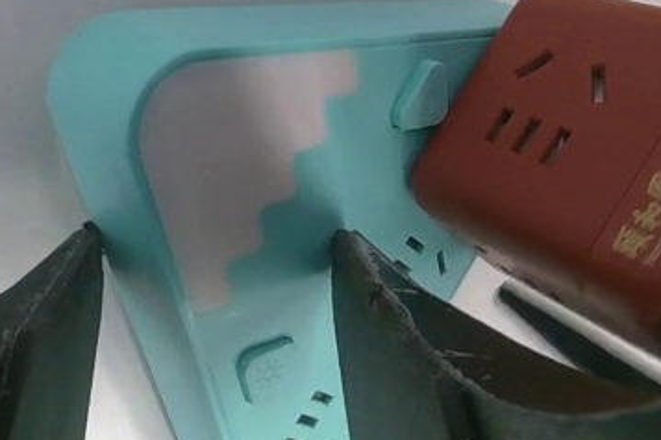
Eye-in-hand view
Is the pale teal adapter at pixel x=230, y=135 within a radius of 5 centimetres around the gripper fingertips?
Yes.
